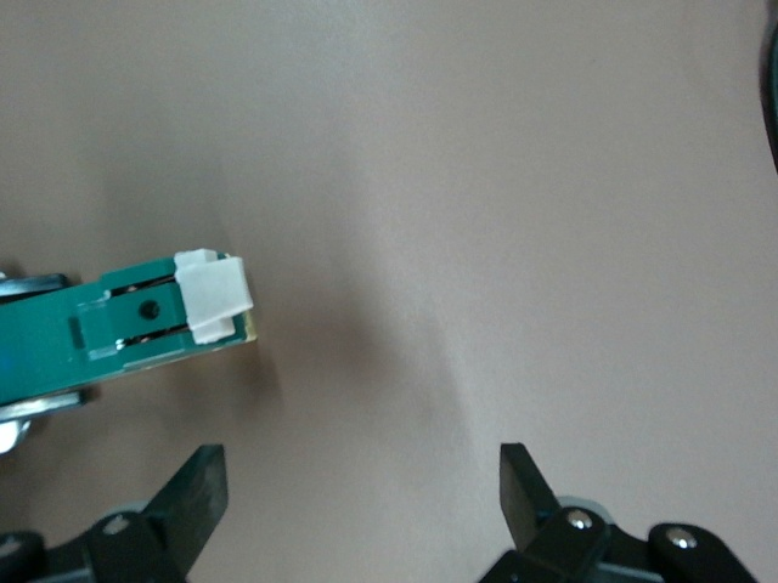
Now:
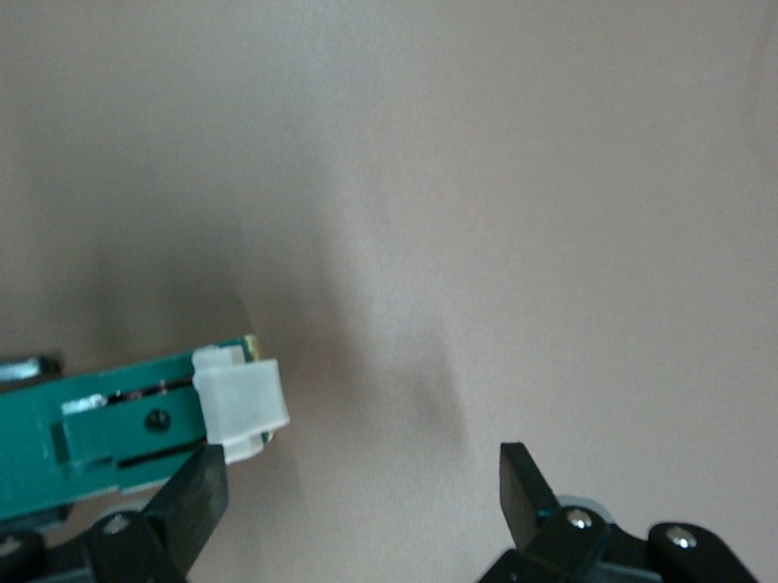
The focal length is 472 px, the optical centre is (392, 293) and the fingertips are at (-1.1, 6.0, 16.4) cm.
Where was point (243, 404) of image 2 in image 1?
[214, 292]
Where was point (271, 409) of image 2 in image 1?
[237, 295]
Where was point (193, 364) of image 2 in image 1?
[175, 263]
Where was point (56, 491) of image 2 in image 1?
[75, 373]
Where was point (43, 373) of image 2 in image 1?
[63, 286]
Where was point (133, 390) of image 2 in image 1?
[129, 285]
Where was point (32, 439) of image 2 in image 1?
[55, 330]
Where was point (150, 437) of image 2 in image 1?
[144, 323]
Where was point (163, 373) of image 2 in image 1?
[153, 271]
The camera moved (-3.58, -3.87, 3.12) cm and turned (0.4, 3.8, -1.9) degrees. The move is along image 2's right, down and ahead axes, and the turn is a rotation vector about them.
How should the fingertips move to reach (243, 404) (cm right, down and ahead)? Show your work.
In image 1: (214, 292)
Lens distortion: small
Without the rotation = (214, 292) rotated by (-0.4, -3.8, 1.9) degrees = (177, 289)
Disparity in y = 289 − 404 = -115 px
Pixels from centre = 289 − 293 = -4 px
Depth = (focal length × move down − pixels from centre × move ahead) / disparity = (472 × (-3.87) − (-4) × 3.12) / (-115) = (-1826.64 − (-12.48)) / (-115) = -1814.16 / (-115) = 15.8 cm
Right of the camera = (x − centre x) × depth / focal length = (243 − 392) × 15.8 / 472 = -5.0 cm
Down from the camera = (y − centre y) × depth / focal length = (404 − 293) × 15.8 / 472 = 3.7 cm
From the fingertips = (right, down, depth) − fingertips = (-5.0, 3.7, 15.8) − (-1.1, 6.0, 16.4) = (-3.9, -2.3, -0.6) cm
Between the fingers? no
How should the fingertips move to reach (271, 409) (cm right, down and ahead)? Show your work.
In image 1: (237, 295)
Lens distortion: small
Without the rotation = (237, 295) rotated by (-0.4, -3.8, 1.9) degrees = (201, 293)
Disparity in y = 293 − 409 = -116 px
Pixels from centre = 293 − 293 = 0 px
Depth = (focal length × move down − pixels from centre × move ahead) / disparity = (472 × (-3.87) − 0 × 3.12) / (-116) = (-1826.64 − 0) / (-116) = -1826.64 / (-116) = 15.7 cm
Right of the camera = (x − centre x) × depth / focal length = (271 − 392) × 15.7 / 472 = -4.0 cm
Down from the camera = (y − centre y) × depth / focal length = (409 − 293) × 15.7 / 472 = 3.9 cm
From the fingertips = (right, down, depth) − fingertips = (-4.0, 3.9, 15.7) − (-1.1, 6.0, 16.4) = (-2.9, -2.1, -0.7) cm
Between the fingers? no
